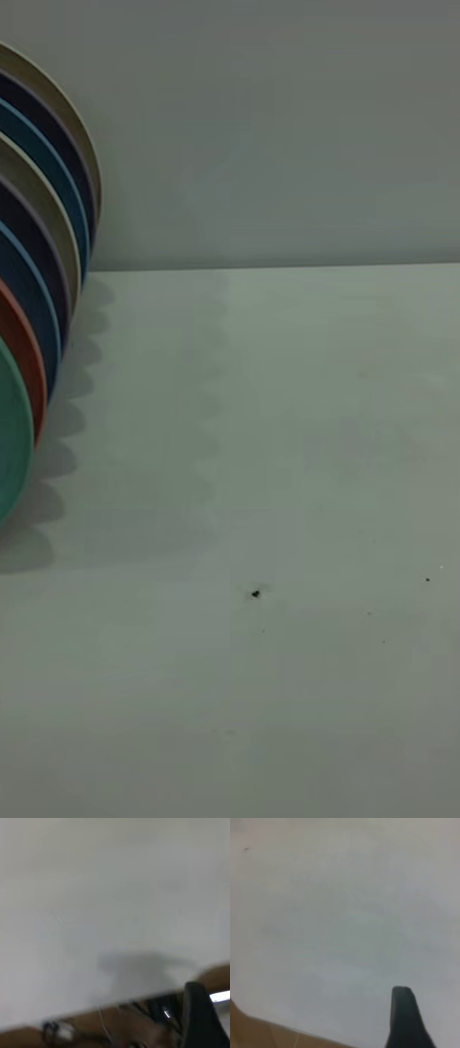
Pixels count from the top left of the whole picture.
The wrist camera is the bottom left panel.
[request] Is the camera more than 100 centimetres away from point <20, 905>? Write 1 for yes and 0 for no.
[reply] 0
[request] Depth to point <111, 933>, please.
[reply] Looks like 18.5 inches.
